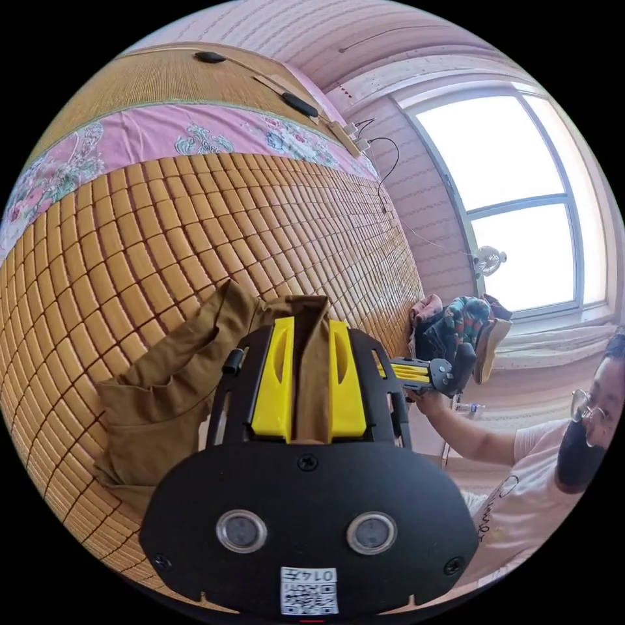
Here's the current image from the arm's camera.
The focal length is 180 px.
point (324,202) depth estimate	43.6 centimeters
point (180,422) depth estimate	14.8 centimeters
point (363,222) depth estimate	58.6 centimeters
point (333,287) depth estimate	40.7 centimeters
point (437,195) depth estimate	119.6 centimeters
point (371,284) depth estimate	55.0 centimeters
